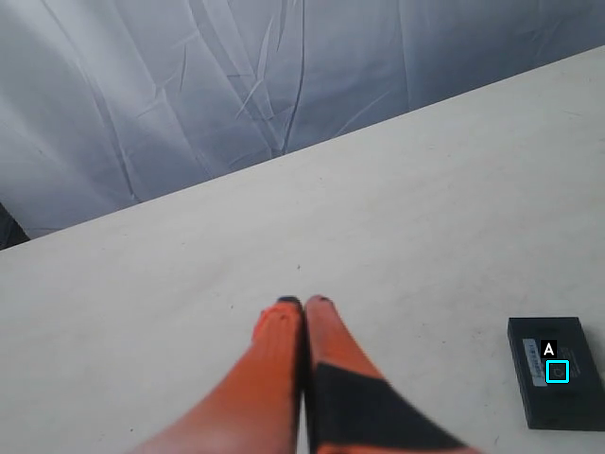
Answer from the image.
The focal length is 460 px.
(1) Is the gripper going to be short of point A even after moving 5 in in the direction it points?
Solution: yes
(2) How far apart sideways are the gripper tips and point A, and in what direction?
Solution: right 7.5 in
